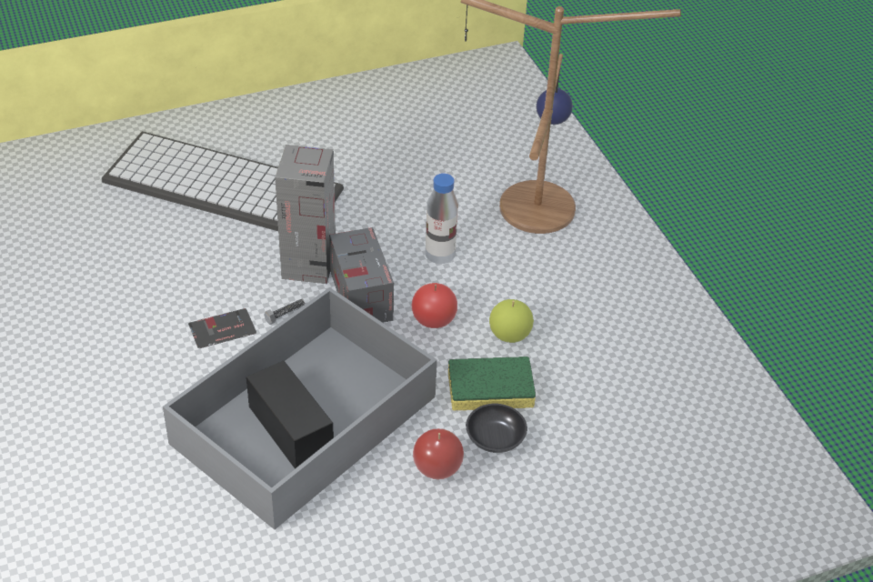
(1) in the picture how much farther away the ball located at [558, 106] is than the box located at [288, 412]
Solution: Approx. 0.33 m.
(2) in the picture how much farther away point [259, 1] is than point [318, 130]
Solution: Approx. 1.58 m.
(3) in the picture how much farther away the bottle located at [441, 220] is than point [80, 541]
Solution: Approx. 0.32 m.
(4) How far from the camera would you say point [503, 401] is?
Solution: Approx. 1.82 m.
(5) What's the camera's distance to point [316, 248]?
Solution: Approx. 1.95 m.
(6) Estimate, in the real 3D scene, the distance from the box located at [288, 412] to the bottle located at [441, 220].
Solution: Approx. 0.40 m.
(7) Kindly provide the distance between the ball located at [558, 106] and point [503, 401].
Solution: Approx. 0.50 m.
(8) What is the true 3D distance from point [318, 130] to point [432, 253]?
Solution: Approx. 0.37 m.
